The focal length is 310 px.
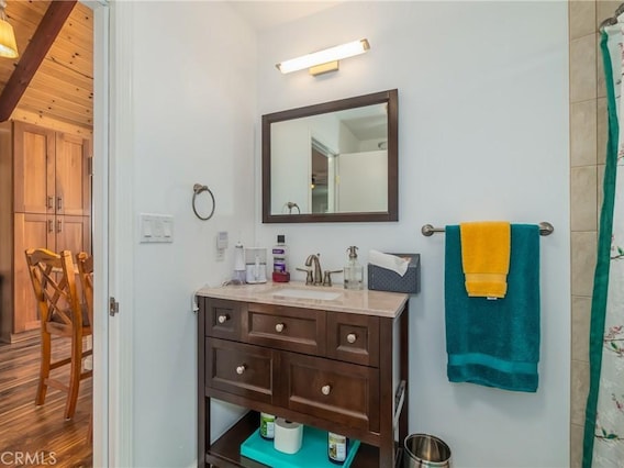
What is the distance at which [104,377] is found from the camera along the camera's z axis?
3.75 ft

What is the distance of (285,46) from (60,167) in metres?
3.23

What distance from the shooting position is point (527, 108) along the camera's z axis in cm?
135

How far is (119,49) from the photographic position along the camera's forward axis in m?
1.14

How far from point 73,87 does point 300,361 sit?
386cm

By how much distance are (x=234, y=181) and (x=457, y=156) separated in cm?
117

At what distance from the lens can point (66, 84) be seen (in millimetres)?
3210

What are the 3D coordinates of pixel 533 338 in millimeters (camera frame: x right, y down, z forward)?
(891, 423, 1249)

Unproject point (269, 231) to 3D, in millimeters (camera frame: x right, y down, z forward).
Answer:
(-263, -17, 1893)

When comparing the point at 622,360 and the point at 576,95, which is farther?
the point at 576,95

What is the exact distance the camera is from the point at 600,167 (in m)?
1.23

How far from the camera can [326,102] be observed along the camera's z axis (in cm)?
174

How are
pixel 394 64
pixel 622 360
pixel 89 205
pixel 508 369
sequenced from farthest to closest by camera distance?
pixel 89 205, pixel 394 64, pixel 508 369, pixel 622 360

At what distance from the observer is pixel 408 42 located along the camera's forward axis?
5.15 ft

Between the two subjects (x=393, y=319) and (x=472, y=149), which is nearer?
(x=393, y=319)

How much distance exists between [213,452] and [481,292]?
54.7 inches

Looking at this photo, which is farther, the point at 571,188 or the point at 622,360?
the point at 571,188

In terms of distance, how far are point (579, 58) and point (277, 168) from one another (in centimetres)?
148

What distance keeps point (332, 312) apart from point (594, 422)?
105 centimetres

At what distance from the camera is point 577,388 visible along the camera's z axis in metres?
1.27

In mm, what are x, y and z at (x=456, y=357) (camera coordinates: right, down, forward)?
(623, 533, 1332)

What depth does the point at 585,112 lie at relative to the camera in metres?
1.25

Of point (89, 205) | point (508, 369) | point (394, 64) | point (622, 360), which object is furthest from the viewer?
point (89, 205)
